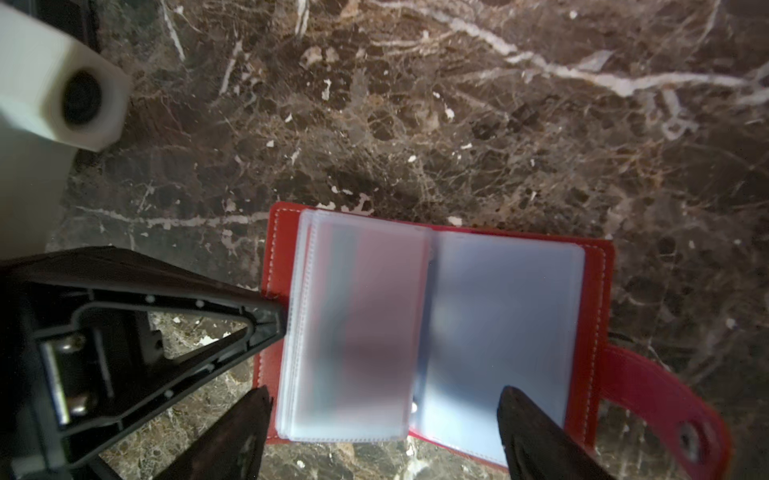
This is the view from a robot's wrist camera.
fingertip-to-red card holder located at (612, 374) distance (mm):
95
